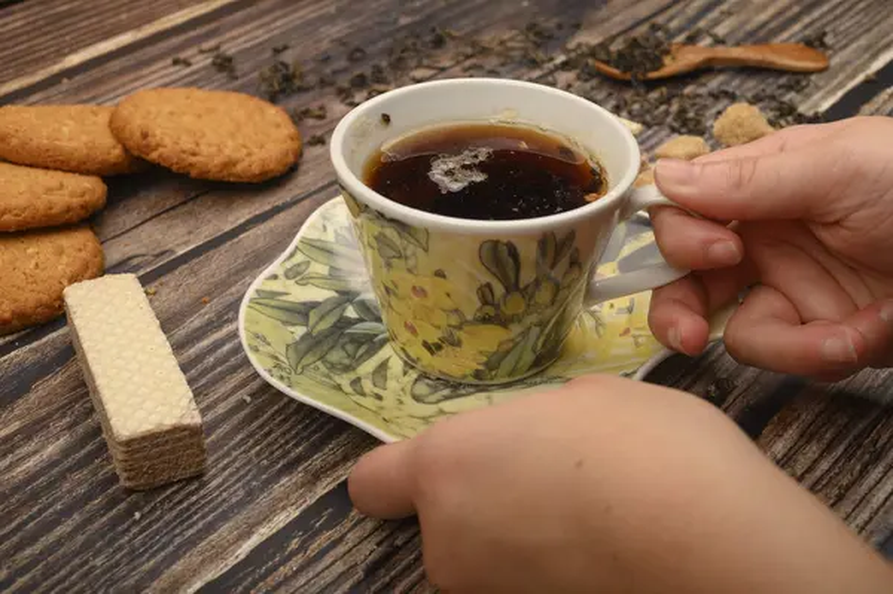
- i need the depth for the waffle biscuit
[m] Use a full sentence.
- The camera sees the waffle biscuit at a depth of 0.379 meters.
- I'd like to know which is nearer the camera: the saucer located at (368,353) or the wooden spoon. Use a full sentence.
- Between the saucer located at (368,353) and the wooden spoon, the lens is nearest to the saucer.
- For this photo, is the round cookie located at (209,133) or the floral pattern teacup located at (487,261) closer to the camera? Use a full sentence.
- Between the round cookie located at (209,133) and the floral pattern teacup located at (487,261), the one more in the foreground is the floral pattern teacup.
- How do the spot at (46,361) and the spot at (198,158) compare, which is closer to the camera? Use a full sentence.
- Measured from the camera, the closer of the spot at (46,361) and the spot at (198,158) is the spot at (46,361).
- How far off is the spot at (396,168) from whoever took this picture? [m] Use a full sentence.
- The spot at (396,168) appears at a camera distance of 0.403 meters.
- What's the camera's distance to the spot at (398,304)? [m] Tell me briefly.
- The spot at (398,304) is at a depth of 0.391 meters.
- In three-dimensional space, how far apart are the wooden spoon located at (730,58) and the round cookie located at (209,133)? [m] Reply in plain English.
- Straight-line distance, the wooden spoon located at (730,58) to the round cookie located at (209,133): 0.227 meters.
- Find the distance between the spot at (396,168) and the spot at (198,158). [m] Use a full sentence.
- The direct distance between the spot at (396,168) and the spot at (198,158) works out to 0.114 meters.
